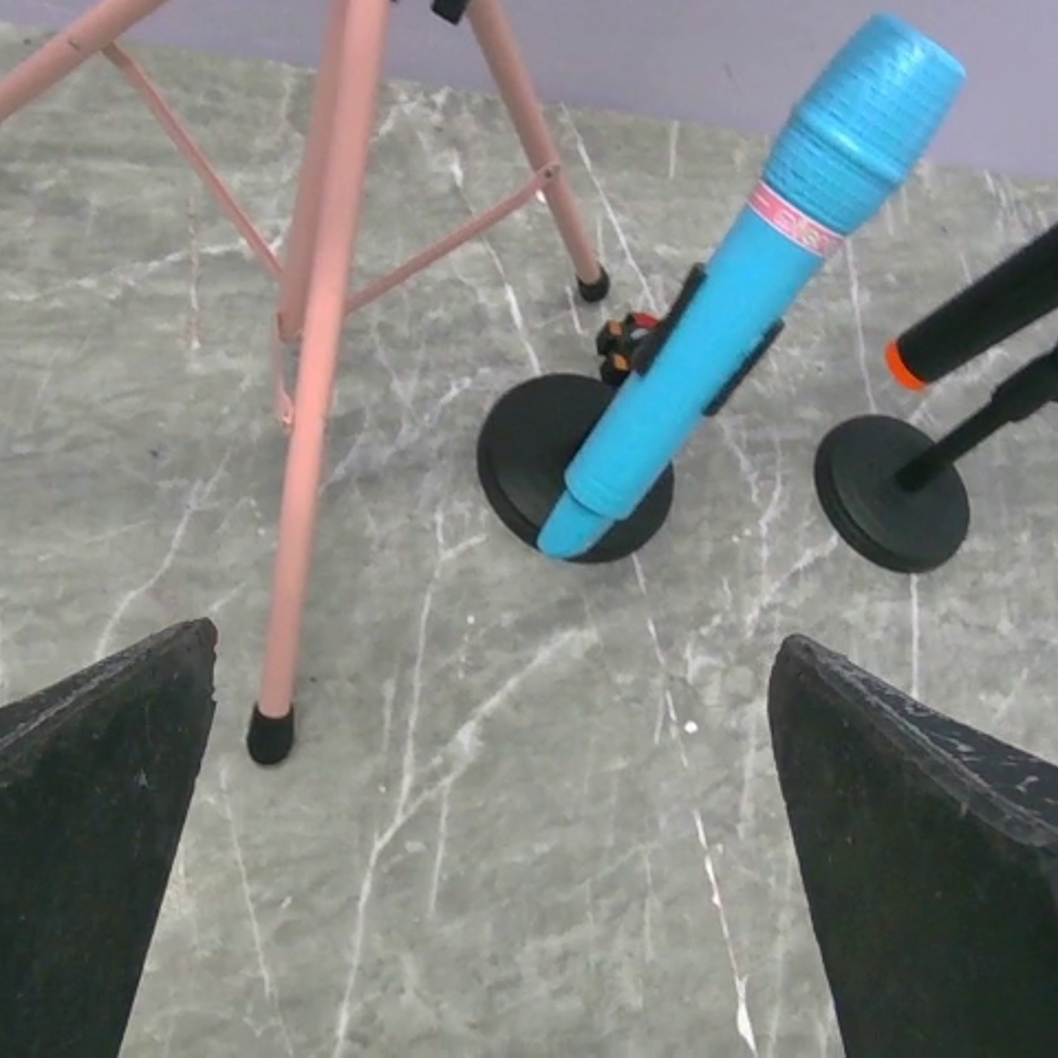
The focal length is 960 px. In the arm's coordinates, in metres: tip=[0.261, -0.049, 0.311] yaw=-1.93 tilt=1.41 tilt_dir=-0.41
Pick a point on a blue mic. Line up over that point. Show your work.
Blue mic: at (754, 276)
Spot straight below the gripper: (282, 907)
Offset right in the picture ≈ 0.114 m
Offset up in the picture ≈ 0.186 m
Picture right, in the arm's axes = (cos(yaw), sin(yaw)) = (cos(-1.93), sin(-1.93)) = (-0.352, -0.936)
Picture up, in the arm's axes = (-sin(yaw), cos(yaw)) = (0.936, -0.352)
Move = offset right * picture right + offset up * picture up = 0.114 * (-0.352, -0.936) + 0.186 * (0.936, -0.352) = (0.134, -0.172) m
Goal = tip + move = (0.261, -0.049) + (0.134, -0.172) = (0.395, -0.221) m
Distance to move = sqrt(0.134^2 + (-0.172)^2) = 0.218 m
Lined up before moving (within 0.02 m)? 0.218 >= 0.02, so no
